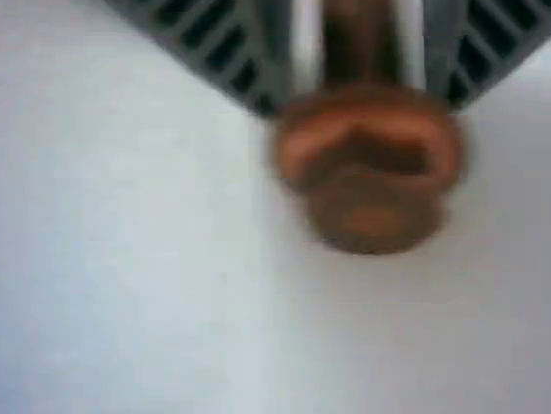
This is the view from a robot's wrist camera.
Not the pixel distance, the real one: how far is point x=14, y=302 from point x=478, y=175 (centimeters)? Digits only.
Answer: 14.7
Between point x=478, y=175 and point x=14, y=302, which is at greater depth?
Answer: point x=14, y=302
At what distance from the camera does point x=490, y=267 appear (centimeters)? Digits only.
Answer: 13.3
What is the Euclidean distance between point x=99, y=17 and point x=26, y=16 (centimeters)? Digits only.
Answer: 1.8
Less than 5.3 cm between the lens and point x=74, y=22? Yes or no?
Answer: no
Can you tell how far point x=26, y=16 is from the camera (centimeters)? Digits only.
Answer: 10.5
